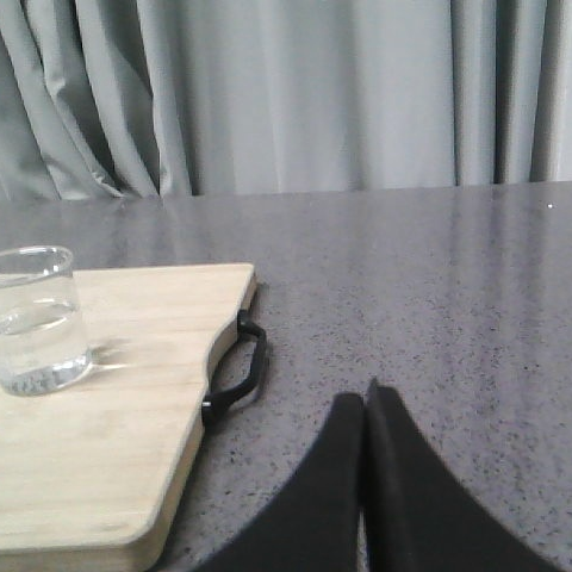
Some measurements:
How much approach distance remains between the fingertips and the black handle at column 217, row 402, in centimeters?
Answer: 14.8
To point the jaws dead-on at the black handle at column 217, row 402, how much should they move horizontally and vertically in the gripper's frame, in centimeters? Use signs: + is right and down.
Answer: -7.4, 8.8
